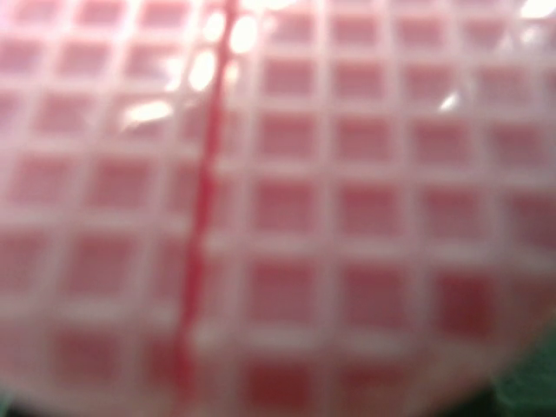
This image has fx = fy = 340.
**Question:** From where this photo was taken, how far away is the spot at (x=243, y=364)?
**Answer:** 3.6 cm from the camera.

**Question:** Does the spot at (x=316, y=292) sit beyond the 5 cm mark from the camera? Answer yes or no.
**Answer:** No.

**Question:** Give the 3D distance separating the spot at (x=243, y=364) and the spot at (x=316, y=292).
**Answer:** 1.1 cm or so.

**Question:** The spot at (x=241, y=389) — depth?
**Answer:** 3.6 cm or so.

